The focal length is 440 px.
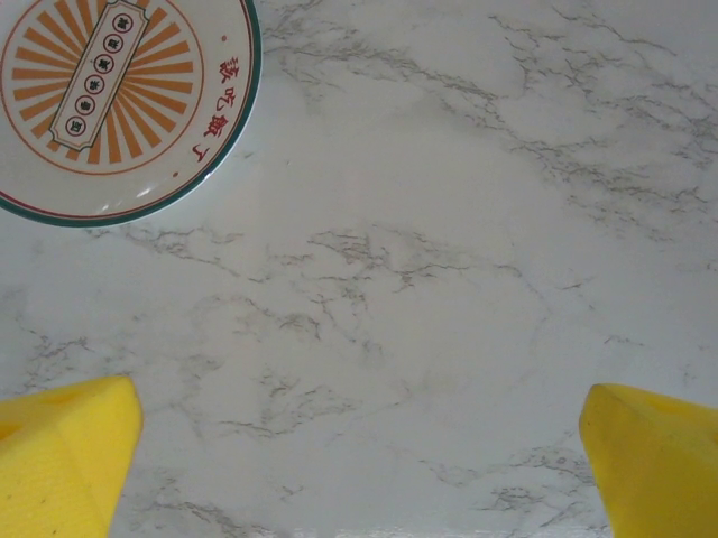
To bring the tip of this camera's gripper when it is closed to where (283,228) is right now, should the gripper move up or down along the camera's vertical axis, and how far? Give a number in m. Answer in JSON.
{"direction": "up", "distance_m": 0.054}

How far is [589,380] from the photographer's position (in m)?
0.268

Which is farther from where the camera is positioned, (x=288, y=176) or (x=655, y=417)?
(x=288, y=176)

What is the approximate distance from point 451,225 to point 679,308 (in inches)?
5.97

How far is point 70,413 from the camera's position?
0.074m

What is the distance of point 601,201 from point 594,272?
0.046 m

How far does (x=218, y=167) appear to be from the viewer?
10.75 inches

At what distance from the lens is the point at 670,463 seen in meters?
0.070

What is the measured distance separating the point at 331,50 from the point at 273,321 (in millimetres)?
174

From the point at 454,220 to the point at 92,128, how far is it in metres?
0.231

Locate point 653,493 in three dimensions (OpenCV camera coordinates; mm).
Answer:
(50, 38, 74)

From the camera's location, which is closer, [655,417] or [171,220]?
[655,417]

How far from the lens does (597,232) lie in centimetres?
27.3

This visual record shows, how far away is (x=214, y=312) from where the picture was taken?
0.880ft

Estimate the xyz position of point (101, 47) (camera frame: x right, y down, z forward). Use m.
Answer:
(-0.159, -0.137, 0.271)

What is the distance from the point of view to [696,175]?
276 millimetres

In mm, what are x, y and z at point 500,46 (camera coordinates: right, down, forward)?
(92, -141, 279)

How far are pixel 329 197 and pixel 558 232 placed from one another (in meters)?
0.144

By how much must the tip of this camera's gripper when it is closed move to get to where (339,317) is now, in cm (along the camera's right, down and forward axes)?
(-1.2, 0.1, 17.4)

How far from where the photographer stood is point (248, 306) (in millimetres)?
269

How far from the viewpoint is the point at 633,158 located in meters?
0.276

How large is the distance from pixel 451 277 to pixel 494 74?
13.2 centimetres

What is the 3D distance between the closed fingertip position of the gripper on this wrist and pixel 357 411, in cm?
18.0

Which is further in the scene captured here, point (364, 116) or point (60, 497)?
point (364, 116)

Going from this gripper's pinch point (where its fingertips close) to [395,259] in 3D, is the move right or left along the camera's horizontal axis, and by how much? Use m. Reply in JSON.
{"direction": "right", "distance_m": 0.022}
